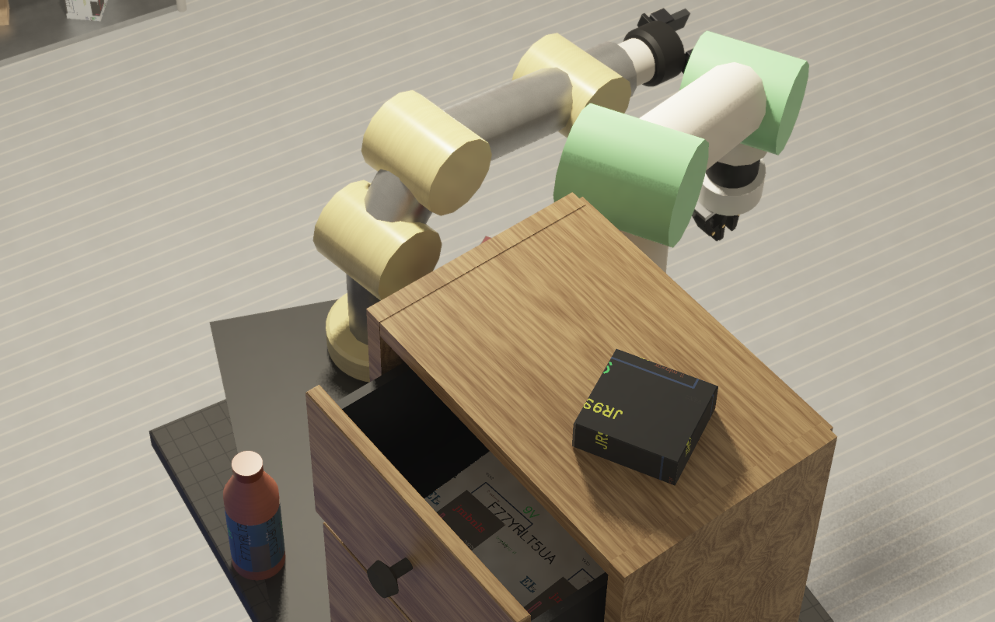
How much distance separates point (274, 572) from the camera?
227.9 cm

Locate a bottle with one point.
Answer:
(253, 518)

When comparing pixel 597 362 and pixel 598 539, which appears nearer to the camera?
pixel 598 539

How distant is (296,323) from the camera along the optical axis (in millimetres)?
2499

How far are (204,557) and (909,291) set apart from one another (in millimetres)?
1233

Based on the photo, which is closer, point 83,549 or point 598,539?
point 598,539

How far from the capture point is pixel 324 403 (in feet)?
5.196

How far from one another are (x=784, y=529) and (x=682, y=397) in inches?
5.39

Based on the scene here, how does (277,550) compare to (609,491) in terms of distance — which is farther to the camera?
(277,550)

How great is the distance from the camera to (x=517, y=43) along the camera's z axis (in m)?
4.032

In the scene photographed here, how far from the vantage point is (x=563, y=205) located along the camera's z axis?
1.686 meters

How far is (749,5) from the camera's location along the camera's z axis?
13.475 feet

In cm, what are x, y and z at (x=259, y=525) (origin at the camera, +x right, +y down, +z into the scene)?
(-23.6, 21.3, 220.6)

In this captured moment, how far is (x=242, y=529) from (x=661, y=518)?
80.1 cm

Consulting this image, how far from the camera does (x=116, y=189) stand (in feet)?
12.420

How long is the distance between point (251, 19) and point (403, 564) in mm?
2614

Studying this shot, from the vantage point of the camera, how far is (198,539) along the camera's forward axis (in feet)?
10.908

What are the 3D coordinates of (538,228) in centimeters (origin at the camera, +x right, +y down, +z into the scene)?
(3.1, -6.1, 167.0)
